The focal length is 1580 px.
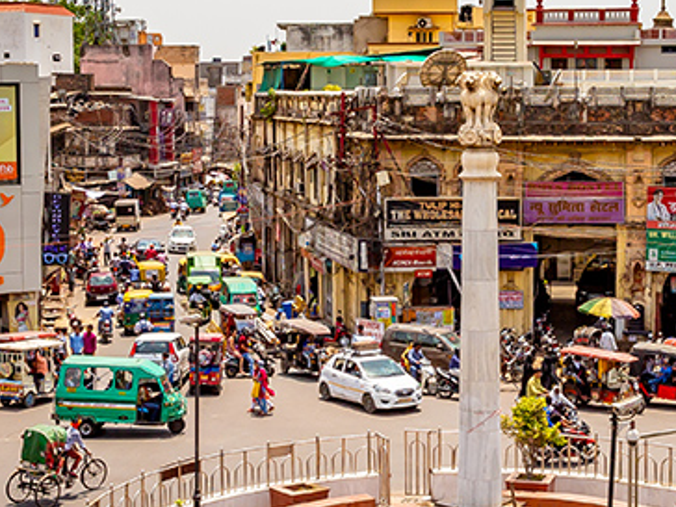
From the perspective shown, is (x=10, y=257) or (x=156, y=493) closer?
(x=156, y=493)

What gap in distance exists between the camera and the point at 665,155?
42.6 m

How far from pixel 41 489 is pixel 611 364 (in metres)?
14.7

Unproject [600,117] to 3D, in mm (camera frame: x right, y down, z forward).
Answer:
(7149, -3686, 43016)

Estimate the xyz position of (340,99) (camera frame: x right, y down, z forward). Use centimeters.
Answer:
(10, -486, 5024)

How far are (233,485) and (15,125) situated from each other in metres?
17.4

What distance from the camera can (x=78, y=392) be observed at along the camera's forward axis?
31.8 m

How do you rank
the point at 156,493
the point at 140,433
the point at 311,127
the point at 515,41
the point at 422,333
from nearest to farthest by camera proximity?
the point at 156,493 < the point at 140,433 < the point at 422,333 < the point at 515,41 < the point at 311,127

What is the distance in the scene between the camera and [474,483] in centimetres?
1967

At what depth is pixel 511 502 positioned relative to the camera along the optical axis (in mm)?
21160

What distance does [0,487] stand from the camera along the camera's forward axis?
88.4 feet

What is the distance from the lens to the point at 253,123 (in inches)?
2989

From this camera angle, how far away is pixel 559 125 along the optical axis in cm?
4308

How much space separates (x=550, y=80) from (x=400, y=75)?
4753mm

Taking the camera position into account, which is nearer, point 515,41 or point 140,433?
point 140,433

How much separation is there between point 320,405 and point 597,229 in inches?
442

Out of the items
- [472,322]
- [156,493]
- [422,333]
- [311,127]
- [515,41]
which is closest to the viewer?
[472,322]

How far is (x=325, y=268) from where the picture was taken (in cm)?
5036

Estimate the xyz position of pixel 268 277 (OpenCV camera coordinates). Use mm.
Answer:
(-2903, 1014, 66290)

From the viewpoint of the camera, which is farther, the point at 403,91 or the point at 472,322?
the point at 403,91

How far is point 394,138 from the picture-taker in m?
45.3

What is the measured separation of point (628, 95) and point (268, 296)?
18.5 metres

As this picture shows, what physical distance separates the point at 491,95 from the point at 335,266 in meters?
29.2
